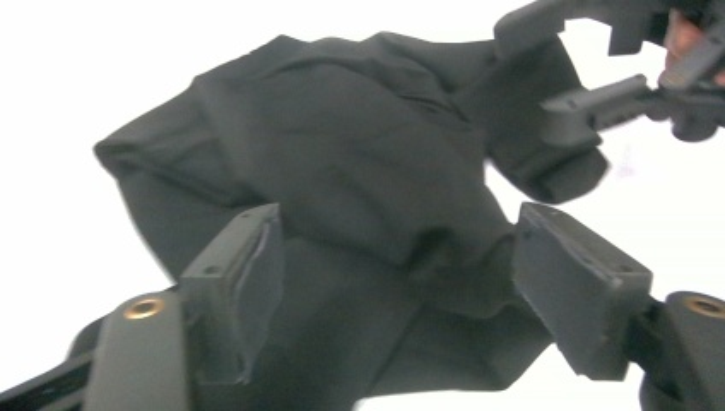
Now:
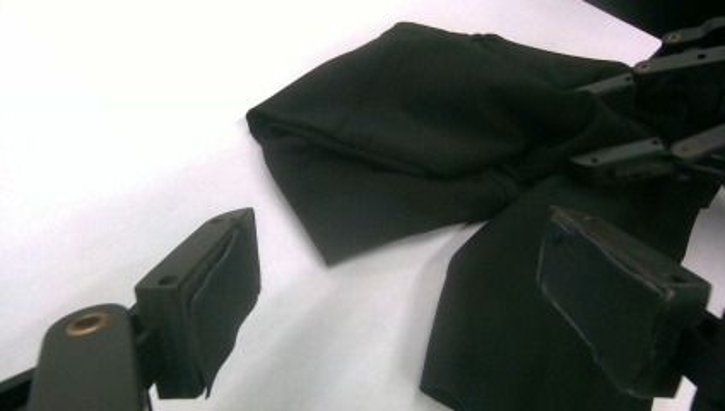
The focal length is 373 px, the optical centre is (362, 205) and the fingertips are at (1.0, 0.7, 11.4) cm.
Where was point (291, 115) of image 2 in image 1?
[156, 145]
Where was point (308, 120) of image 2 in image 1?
[176, 152]
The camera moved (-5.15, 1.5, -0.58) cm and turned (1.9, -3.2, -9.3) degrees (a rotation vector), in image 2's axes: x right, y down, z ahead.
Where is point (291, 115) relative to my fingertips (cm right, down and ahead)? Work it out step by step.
In image 1: (156, 145)
Lens distortion: small
Without the rotation = (156, 145) rotated by (-1.9, 3.2, 9.3) degrees = (194, 129)
Shift in x = 194 - 291 = -97 px
Pixels from centre = 194 - 362 = -168 px
Depth = (focal length * move right - pixels from centre * move ahead) / shift = (373 * (-5.15) - (-168) * (-0.58)) / (-97) = (-1920.95 - 97.44) / (-97) = -2018.39 / (-97) = 20.8 cm
Right of the camera = (x - centre x) * depth / focal length = (291 - 362) * 20.8 / 373 = -4.0 cm
Down from the camera = (y - centre y) * depth / focal length = (115 - 205) * 20.8 / 373 = -5.0 cm
Offset = (right, down, depth) - fingertips = (-4.0, -5.0, 20.8) - (1.0, 0.7, 11.4) = (-5.0, -5.7, 9.4) cm
If I closed now, would that point be between the fingertips? no
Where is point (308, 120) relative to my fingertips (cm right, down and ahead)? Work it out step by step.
In image 1: (176, 152)
Lens distortion: small
Without the rotation = (176, 152) rotated by (-1.9, 3.2, 9.3) degrees = (212, 139)
Shift in x = 212 - 308 = -96 px
Pixels from centre = 212 - 362 = -150 px
Depth = (focal length * move right - pixels from centre * move ahead) / shift = (373 * (-5.15) - (-150) * (-0.58)) / (-96) = (-1920.95 - 87) / (-96) = -2007.95 / (-96) = 20.9 cm
Right of the camera = (x - centre x) * depth / focal length = (308 - 362) * 20.9 / 373 = -3.0 cm
Down from the camera = (y - centre y) * depth / focal length = (120 - 205) * 20.9 / 373 = -4.8 cm
Offset = (right, down, depth) - fingertips = (-3.0, -4.8, 20.9) - (1.0, 0.7, 11.4) = (-4.0, -5.5, 9.5) cm
If I closed now, would that point be between the fingertips? no
